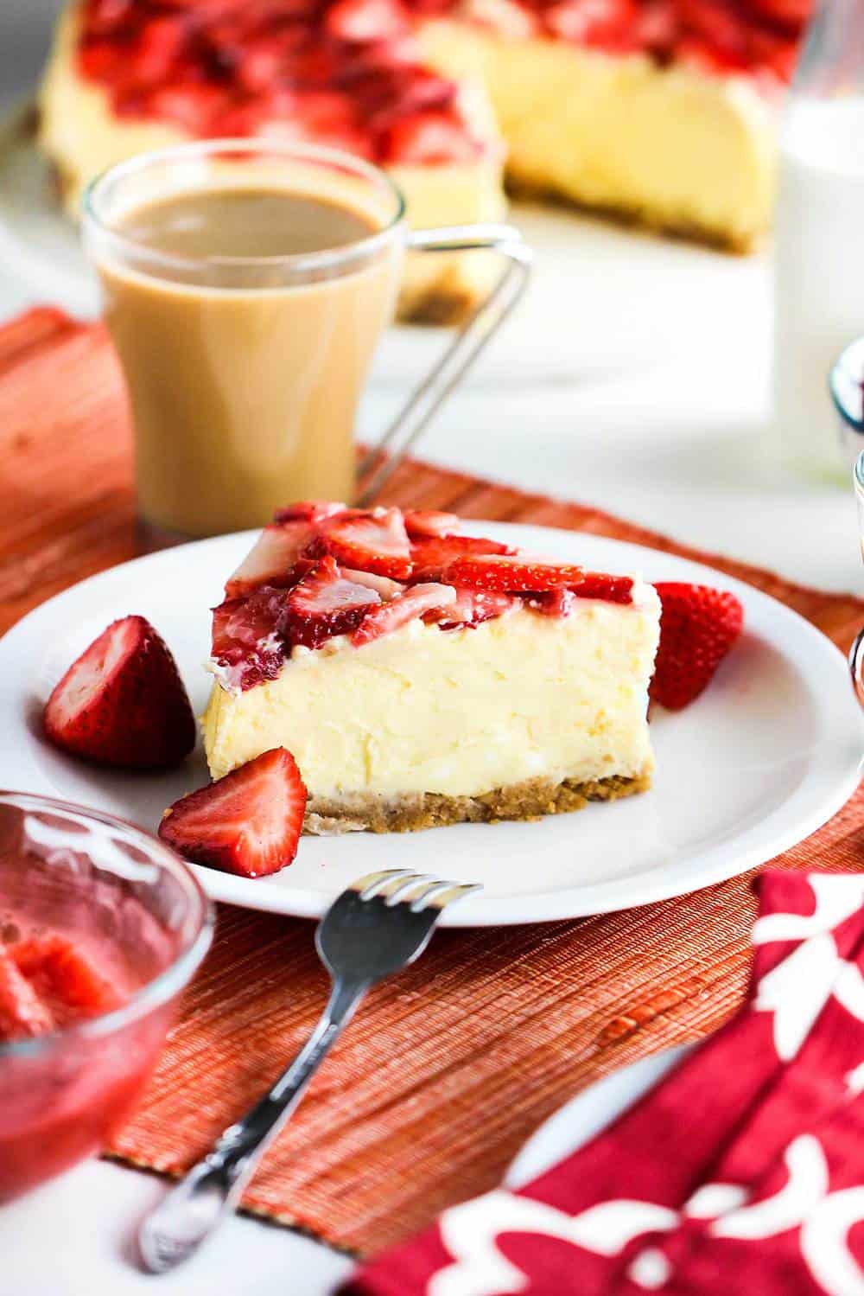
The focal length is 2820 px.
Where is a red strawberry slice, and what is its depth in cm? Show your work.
Pixel: (123, 701)
Edge pixels: (108, 628), (139, 768)
Apparent size = √((139 − 108)² + (768 − 628)²) = 143 px
Actual size ≈ 3.4 cm
Distance = focal length × actual size ÷ apparent size = 2820 × 3.4 ÷ 143 = 67.0 cm
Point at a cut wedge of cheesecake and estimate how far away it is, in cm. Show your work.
Pixel: (429, 672)
Edge pixels: (215, 641), (646, 703)
Apparent size = √((646 − 215)² + (703 − 641)²) = 435 px
Actual size ≈ 10.2 cm
Distance = focal length × actual size ÷ apparent size = 2820 × 10.2 ÷ 435 = 66.1 cm
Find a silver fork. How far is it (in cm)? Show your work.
Pixel: (352, 966)
Edge pixels: (155, 1273), (419, 877)
Apparent size = √((419 − 155)² + (1273 − 877)²) = 476 px
Actual size ≈ 9.8 cm
Distance = focal length × actual size ÷ apparent size = 2820 × 9.8 ÷ 476 = 58.1 cm
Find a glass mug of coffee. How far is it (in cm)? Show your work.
Pixel: (262, 323)
Edge pixels: (223, 529), (297, 148)
Apparent size = √((297 − 223)² + (529 − 148)²) = 388 px
Actual size ≈ 10.9 cm
Distance = focal length × actual size ÷ apparent size = 2820 × 10.9 ÷ 388 = 79.2 cm
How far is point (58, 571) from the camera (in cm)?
79.4
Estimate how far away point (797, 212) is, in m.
0.839
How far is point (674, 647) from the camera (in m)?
0.701
